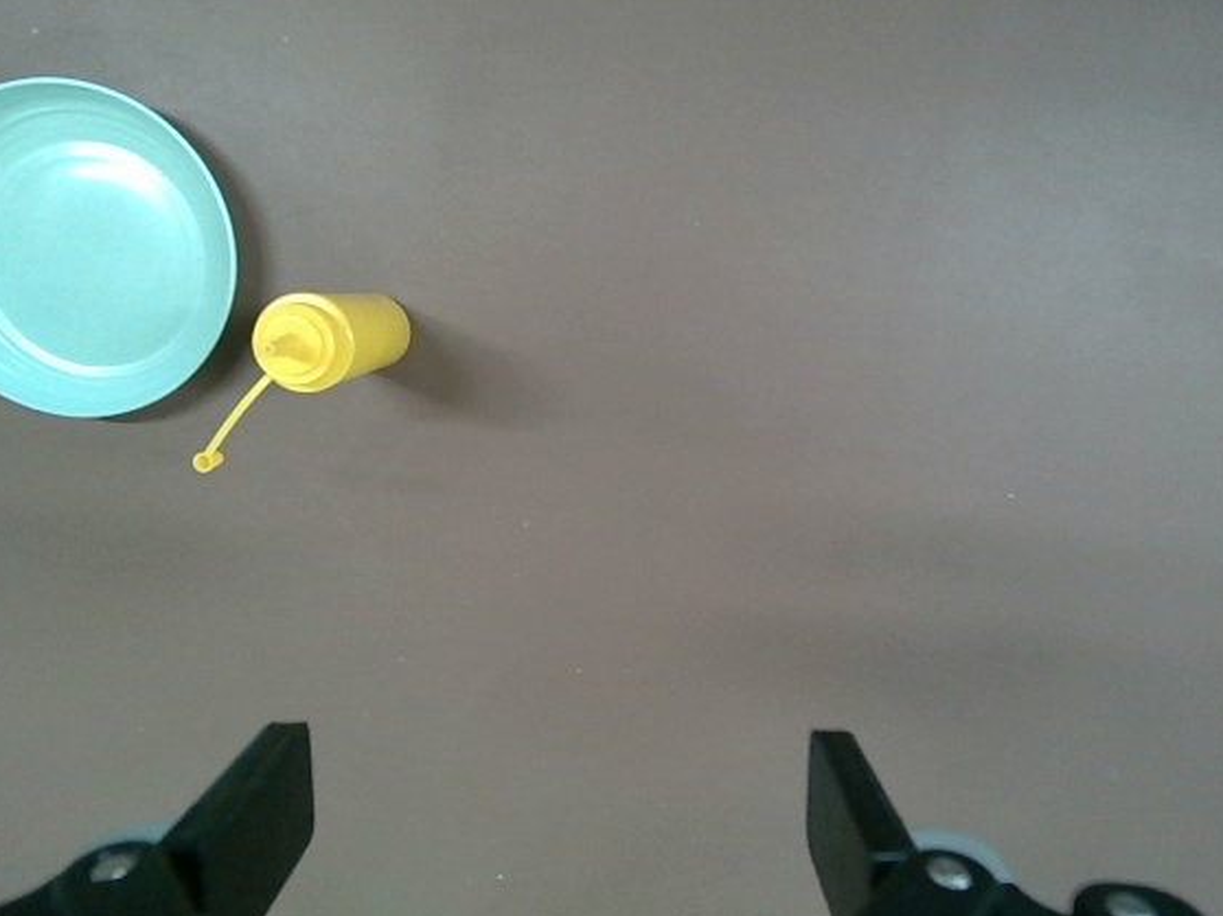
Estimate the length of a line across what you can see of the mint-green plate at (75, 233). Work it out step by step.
True size ≈ 19.7 cm
Opposite edges: (76, 82), (76, 415)
Size in pixels = 415 − 82 = 333 px
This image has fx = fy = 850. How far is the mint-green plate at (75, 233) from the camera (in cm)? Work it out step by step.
Distance = focal length × true size / size in pixels = 850 × 19.7 / 333 = 50.3 cm
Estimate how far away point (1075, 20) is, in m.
0.511
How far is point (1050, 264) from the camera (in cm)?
53.7
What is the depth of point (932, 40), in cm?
51.2
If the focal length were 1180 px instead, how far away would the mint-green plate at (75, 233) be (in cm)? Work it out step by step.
Distance = focal length × true size / size in pixels = 1180 × 19.7 / 333 = 69.8 cm
